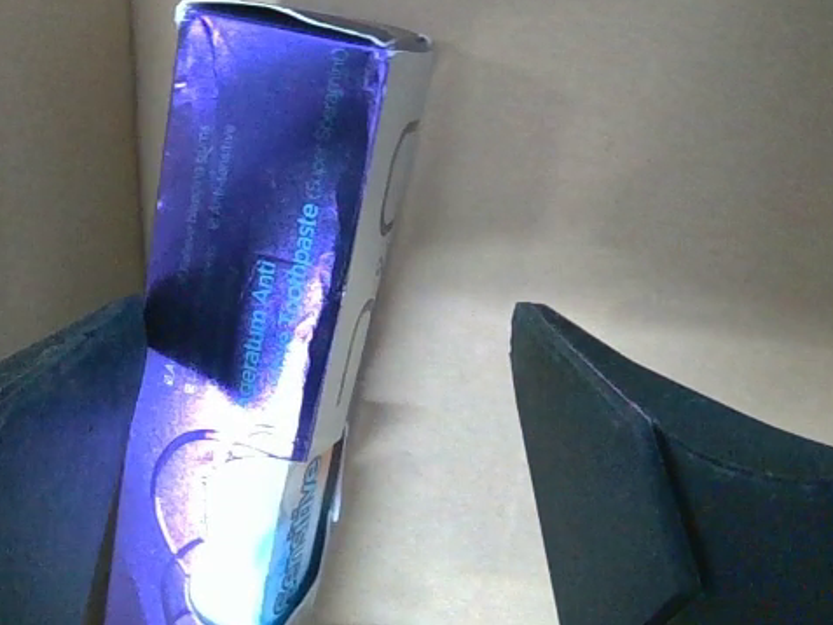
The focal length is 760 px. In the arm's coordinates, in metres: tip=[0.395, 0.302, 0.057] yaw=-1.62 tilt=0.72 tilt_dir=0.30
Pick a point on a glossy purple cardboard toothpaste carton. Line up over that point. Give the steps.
Glossy purple cardboard toothpaste carton: pixel (301, 86)
Going straight down, the gripper lands at: (330, 318)
Error right in the image: about -0.001 m
Error up in the image: about 0.045 m
Image right, in the arm's axes = (cos(yaw), sin(yaw)) = (cos(-1.62), sin(-1.62)) = (-0.049, -0.999)
Image up, in the arm's axes = (-sin(yaw), cos(yaw)) = (0.999, -0.049)
Move = error right * image right + error up * image up = -0.001 * (-0.049, -0.999) + 0.045 * (0.999, -0.049) = (0.045, -0.001) m
Target = tip + move = (0.395, 0.302) + (0.045, -0.001) = (0.440, 0.301) m
Length of the move = sqrt(0.045^2 + (-0.001)^2) = 0.045 m
Already lined up (within 0.02 m)? 0.045 >= 0.02, so no
